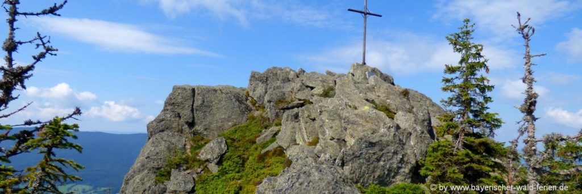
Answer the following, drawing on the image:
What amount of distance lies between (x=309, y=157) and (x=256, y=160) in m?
9.34

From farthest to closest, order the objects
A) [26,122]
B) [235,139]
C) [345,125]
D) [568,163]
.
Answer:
[235,139] → [345,125] → [568,163] → [26,122]

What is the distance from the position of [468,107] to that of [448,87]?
1.99 meters

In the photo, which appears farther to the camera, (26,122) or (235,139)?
(235,139)

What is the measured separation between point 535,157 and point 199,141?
30.6 m

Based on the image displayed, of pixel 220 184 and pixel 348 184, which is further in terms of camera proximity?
pixel 220 184

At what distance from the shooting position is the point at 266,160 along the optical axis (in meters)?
31.6

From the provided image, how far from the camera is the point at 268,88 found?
43656 millimetres

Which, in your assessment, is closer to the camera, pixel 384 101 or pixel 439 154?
pixel 439 154

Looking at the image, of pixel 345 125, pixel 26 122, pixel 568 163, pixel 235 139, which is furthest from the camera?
pixel 235 139

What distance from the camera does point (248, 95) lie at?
146ft

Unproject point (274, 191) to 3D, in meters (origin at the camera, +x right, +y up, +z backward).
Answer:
(-1.11, -6.27, -22.75)

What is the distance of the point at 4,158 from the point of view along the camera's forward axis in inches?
503

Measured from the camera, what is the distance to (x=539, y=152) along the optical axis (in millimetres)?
16062

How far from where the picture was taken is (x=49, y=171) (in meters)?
15.7

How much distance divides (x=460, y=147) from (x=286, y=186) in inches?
488

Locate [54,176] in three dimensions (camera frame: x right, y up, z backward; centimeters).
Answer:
(-1091, -365, -1582)

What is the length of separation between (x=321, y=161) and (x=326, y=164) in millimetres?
740

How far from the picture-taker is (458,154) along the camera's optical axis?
75.7ft

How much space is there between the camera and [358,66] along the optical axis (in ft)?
134

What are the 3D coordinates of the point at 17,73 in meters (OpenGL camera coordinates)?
(-10.64, 0.92, -13.34)

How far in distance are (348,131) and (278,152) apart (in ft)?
25.1

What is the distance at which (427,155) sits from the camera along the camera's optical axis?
82.3 feet
